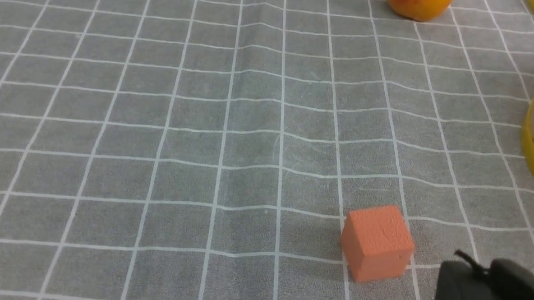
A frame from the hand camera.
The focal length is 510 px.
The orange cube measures 48 mm across.
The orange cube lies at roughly 325 mm from the camera.
